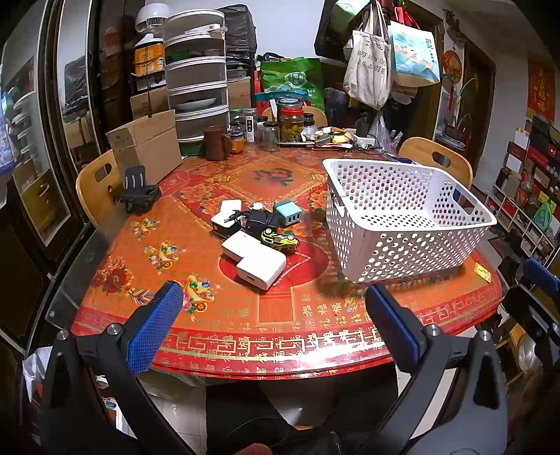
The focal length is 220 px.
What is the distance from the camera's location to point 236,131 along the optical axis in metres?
0.761

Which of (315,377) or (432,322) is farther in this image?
(432,322)

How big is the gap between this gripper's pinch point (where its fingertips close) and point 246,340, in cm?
17.1

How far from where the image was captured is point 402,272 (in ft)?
0.931

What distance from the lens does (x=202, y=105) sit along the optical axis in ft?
2.339

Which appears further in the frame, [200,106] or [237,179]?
[200,106]

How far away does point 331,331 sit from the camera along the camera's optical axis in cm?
25.4

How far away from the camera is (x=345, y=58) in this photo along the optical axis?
857 mm

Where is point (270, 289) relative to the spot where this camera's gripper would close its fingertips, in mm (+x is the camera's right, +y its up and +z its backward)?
(-5, -69, -182)

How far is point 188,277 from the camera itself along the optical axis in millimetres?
329

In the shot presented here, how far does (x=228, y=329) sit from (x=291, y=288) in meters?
0.113

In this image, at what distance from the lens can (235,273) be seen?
0.337 m

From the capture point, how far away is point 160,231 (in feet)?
1.380

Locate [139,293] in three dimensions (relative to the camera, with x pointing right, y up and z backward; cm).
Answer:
(-22.4, -12.1, -29.3)

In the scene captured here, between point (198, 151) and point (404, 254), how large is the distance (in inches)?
30.35

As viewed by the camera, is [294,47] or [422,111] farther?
[422,111]

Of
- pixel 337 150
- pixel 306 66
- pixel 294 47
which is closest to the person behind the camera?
pixel 337 150

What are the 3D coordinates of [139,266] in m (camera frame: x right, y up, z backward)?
(-0.251, -0.085, -0.339)

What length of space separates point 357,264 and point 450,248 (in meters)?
0.163

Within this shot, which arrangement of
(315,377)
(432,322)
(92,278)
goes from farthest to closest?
(92,278) → (432,322) → (315,377)

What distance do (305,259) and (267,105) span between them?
1146 millimetres

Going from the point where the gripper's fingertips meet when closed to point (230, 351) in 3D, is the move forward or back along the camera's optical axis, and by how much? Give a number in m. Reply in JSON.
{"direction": "forward", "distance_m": 0.103}

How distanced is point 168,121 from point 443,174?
2.604 feet

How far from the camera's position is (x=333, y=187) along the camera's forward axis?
0.318 m

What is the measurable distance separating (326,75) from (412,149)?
862 mm

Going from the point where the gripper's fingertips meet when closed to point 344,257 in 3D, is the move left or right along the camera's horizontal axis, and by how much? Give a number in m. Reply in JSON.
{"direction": "right", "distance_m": 0.105}

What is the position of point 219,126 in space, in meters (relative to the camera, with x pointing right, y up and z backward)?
(-0.197, 0.341, -0.708)
